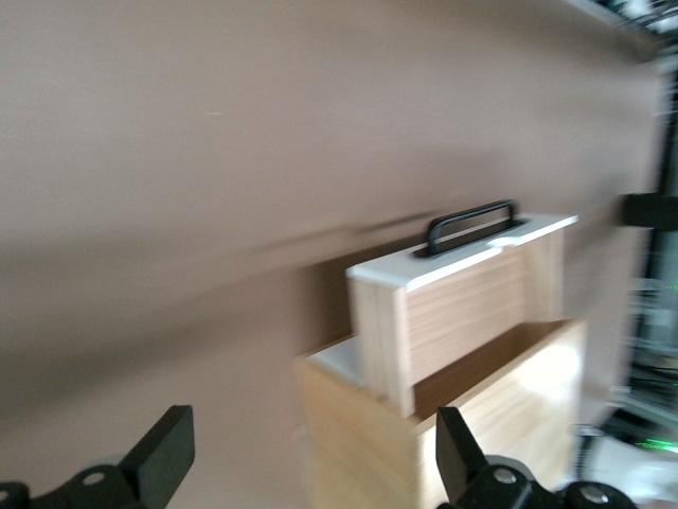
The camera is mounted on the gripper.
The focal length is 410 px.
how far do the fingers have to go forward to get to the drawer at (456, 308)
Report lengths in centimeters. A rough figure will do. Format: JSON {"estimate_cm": 40}
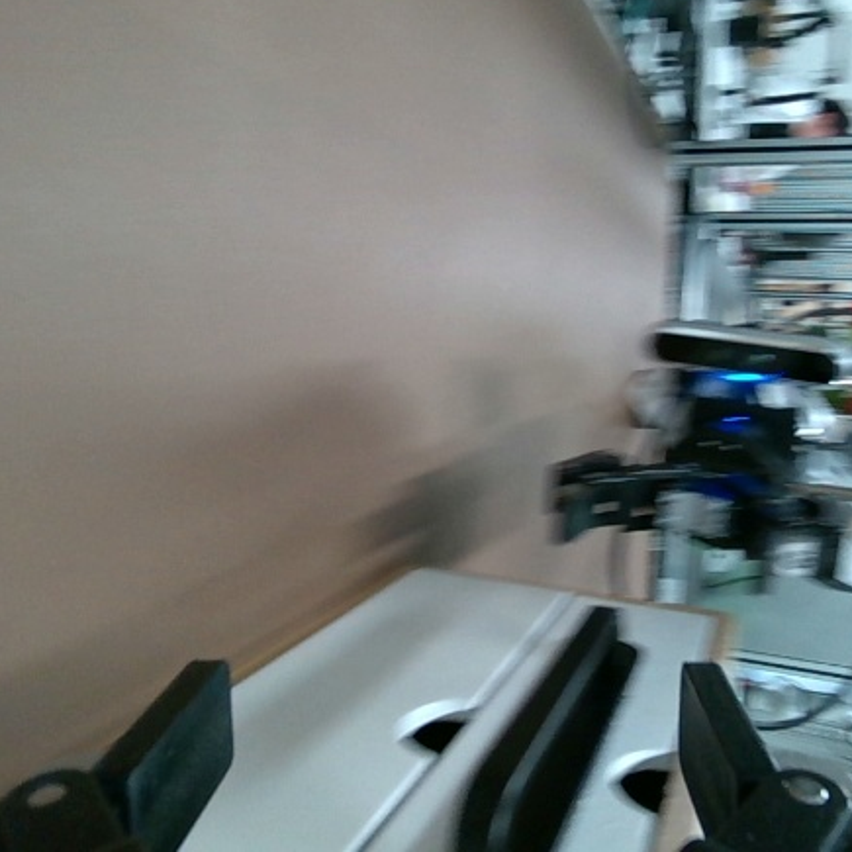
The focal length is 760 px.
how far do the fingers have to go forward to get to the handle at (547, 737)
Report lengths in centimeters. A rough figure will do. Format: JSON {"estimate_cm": 10}
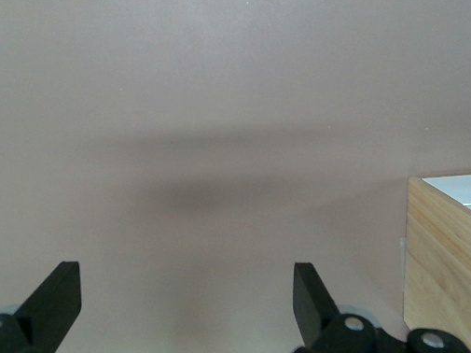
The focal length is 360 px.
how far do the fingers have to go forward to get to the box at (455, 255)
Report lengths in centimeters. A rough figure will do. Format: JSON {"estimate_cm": 28}
